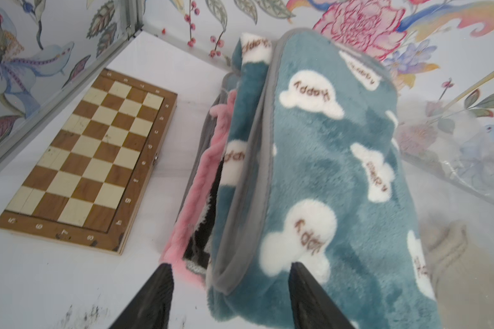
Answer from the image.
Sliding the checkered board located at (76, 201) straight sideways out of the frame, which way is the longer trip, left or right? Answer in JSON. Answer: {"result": "right"}
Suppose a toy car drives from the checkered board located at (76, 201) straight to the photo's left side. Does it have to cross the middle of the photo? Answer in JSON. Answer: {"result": "no"}
